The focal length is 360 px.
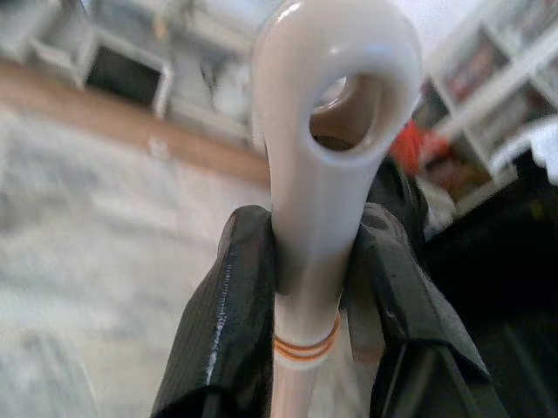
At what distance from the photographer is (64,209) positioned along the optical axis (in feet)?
2.595

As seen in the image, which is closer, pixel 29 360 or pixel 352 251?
pixel 352 251

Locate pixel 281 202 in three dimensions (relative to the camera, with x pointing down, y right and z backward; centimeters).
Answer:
(-0.1, -0.1, -7.6)

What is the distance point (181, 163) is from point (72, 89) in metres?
0.317

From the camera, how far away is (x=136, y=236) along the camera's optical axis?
84.3 cm

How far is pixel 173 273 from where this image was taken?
2.777ft

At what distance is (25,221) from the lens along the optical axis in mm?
745

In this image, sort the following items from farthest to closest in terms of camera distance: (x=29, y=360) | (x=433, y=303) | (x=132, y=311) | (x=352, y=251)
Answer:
(x=132, y=311)
(x=29, y=360)
(x=352, y=251)
(x=433, y=303)

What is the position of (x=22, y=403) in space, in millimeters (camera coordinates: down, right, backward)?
(333, -441, -593)

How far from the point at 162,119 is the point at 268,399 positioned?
982 mm

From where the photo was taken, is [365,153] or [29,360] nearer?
[365,153]

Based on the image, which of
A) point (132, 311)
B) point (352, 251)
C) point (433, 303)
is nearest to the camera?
point (433, 303)

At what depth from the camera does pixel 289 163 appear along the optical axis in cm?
6.6

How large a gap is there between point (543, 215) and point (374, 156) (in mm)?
940

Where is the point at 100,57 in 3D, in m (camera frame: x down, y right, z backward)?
(-0.405, -0.499, -0.958)

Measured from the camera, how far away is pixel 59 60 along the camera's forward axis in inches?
36.59

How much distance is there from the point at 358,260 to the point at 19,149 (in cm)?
96.0

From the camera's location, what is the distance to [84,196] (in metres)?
0.824

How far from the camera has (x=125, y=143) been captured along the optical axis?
939 millimetres

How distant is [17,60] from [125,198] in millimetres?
400

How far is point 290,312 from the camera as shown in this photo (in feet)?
0.322

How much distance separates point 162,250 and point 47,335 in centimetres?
28.5

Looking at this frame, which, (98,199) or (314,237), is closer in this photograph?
(314,237)
